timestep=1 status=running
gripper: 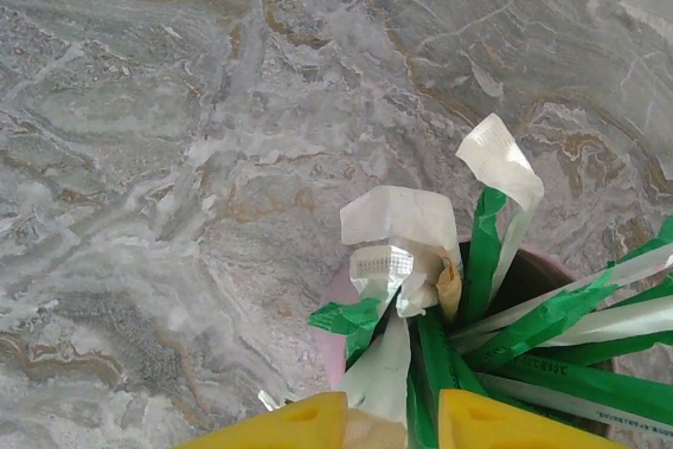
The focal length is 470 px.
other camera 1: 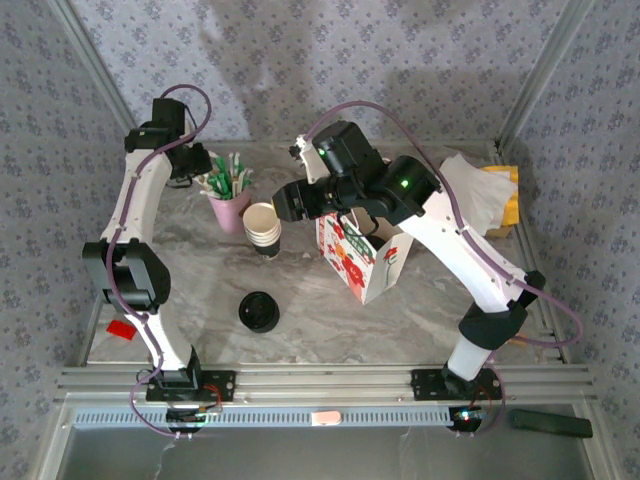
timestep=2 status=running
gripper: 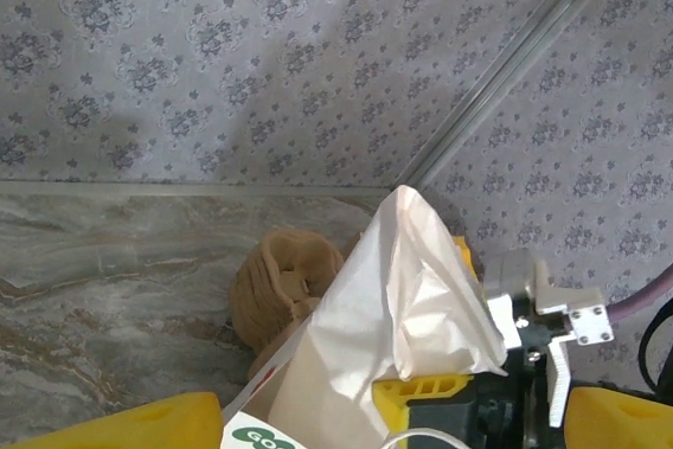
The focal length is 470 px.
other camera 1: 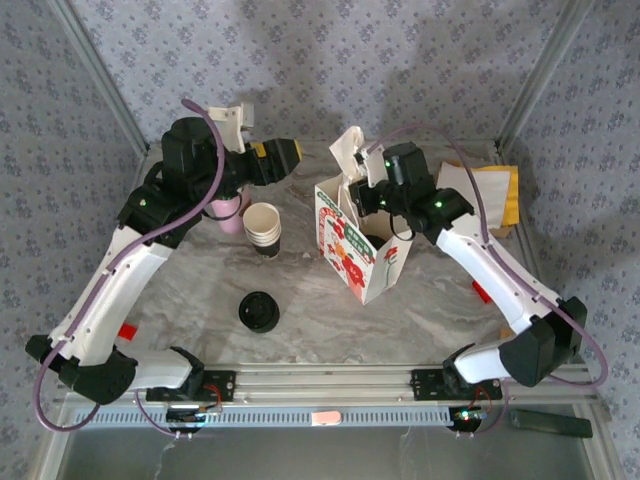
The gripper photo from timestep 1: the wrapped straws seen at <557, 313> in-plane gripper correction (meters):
right 0.044, then up 0.001
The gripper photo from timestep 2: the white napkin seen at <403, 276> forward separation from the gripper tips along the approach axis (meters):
0.148
